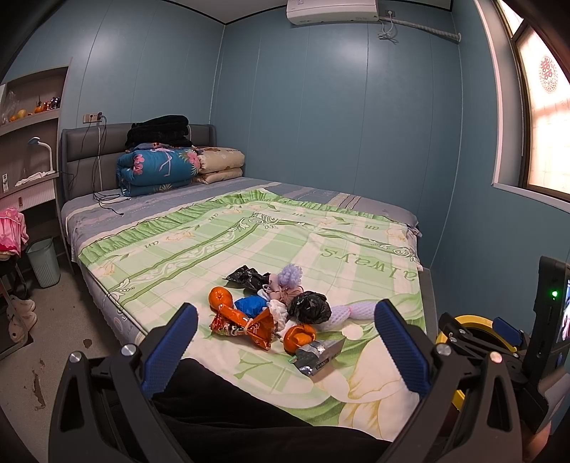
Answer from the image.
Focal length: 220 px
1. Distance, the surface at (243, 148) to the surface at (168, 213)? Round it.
155cm.
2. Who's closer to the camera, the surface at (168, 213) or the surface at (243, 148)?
The surface at (168, 213).
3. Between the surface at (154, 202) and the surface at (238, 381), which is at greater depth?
The surface at (154, 202).
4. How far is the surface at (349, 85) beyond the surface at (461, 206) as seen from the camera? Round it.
37cm.
